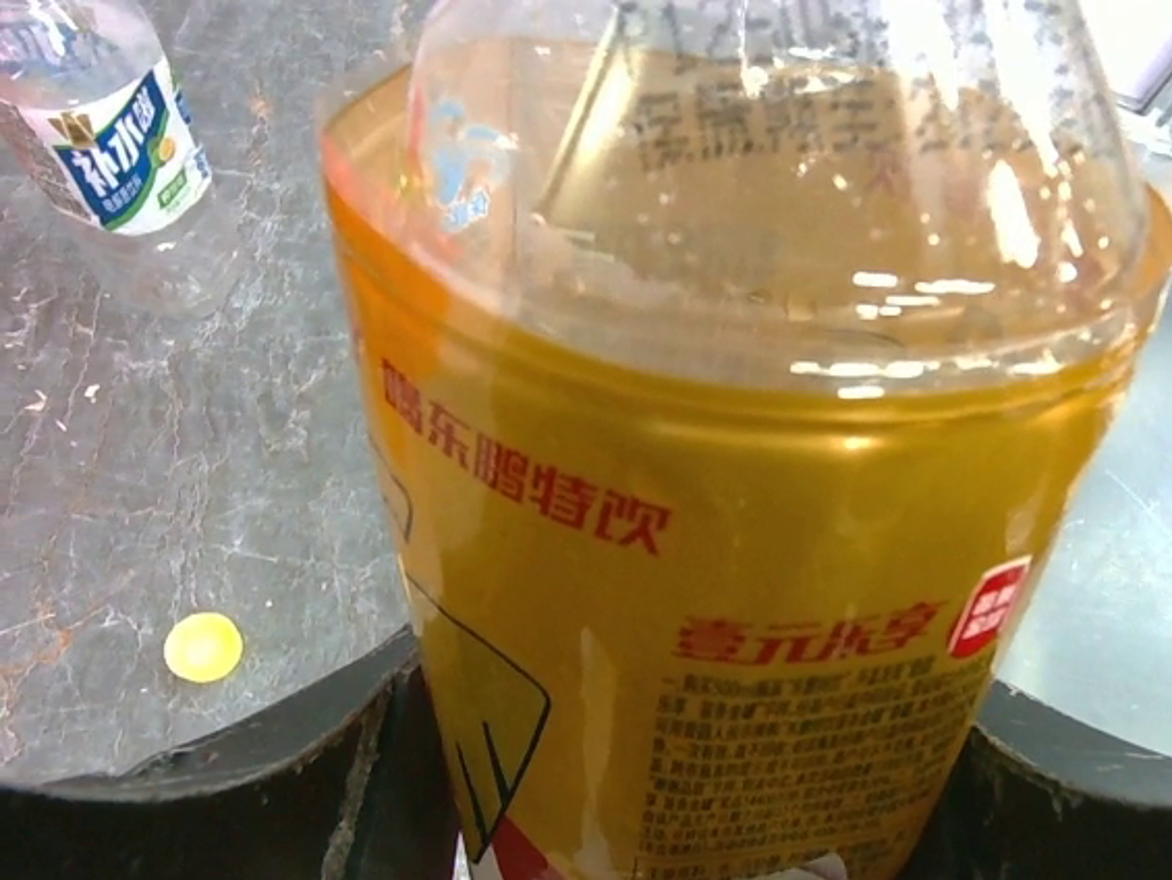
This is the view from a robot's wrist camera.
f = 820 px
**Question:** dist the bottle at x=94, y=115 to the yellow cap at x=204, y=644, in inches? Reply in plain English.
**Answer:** About 9.1 in, straight-line.

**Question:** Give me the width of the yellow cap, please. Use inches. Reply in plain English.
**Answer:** 1.3 in or so.

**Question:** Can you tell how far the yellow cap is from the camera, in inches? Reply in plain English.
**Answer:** 14.8 in from the camera.

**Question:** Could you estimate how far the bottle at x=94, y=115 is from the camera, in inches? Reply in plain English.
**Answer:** Depth: 13.1 in.

